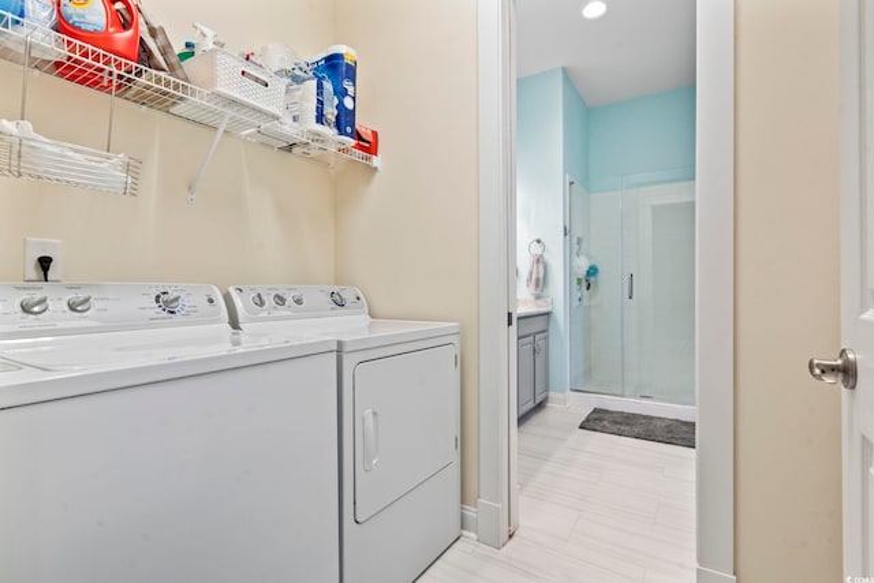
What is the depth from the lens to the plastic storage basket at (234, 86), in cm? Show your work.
Opposite edges: (183, 63), (285, 105)
True span across the view ≈ 34.6 cm
Span in pixels = √((285 - 183)² + (105 - 63)²) = 110 px
Focal length ≈ 410 px
Distance = focal length × true span / span in pixels = 410 × 34.6 / 110 = 129.0 cm
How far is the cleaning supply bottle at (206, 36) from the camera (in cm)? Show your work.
Opposite edges: (196, 22), (196, 54)
True span across the view ≈ 10.0 cm
Span in pixels = 54 - 22 = 32 px
Distance = focal length × true span / span in pixels = 410 × 10.0 / 32 = 128.1 cm
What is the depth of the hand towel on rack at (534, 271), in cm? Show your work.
Opposite edges: (537, 253), (534, 295)
True span across the view ≈ 35.5 cm
Span in pixels = √((537 - 534)² + (295 - 253)²) = 42 px
Distance = focal length × true span / span in pixels = 410 × 35.5 / 42 = 346.5 cm
